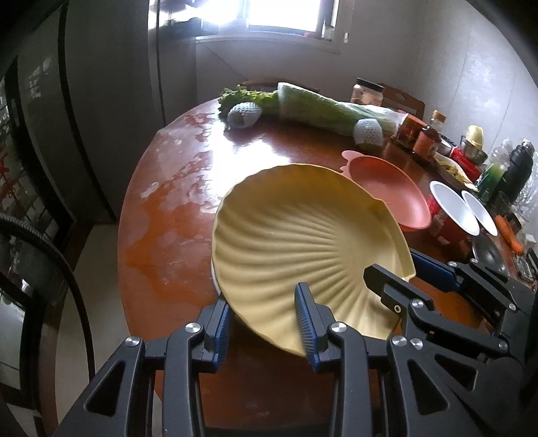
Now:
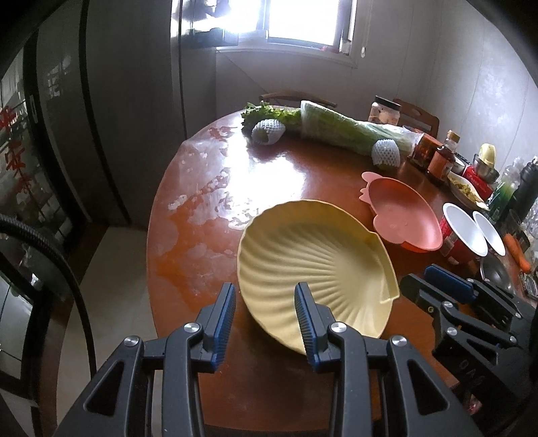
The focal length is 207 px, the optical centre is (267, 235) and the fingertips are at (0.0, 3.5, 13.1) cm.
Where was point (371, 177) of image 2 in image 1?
[352, 155]
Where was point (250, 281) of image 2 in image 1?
[229, 264]
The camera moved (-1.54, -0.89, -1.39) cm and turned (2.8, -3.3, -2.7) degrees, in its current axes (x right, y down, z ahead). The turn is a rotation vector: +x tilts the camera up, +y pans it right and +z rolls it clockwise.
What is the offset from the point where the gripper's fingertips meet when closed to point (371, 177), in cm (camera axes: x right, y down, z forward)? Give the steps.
Match in image 1: (352, 155)
Lens distortion: too large to triangulate
Estimated depth ~ 29.4 cm
Right of the camera ~ 16.9 cm
Down from the camera ~ -9.3 cm
Offset = (right, down, depth) - fingertips = (16.9, -9.3, 29.4) - (0.0, 3.5, 13.1) = (16.9, -12.8, 16.3) cm
Between the fingers? no
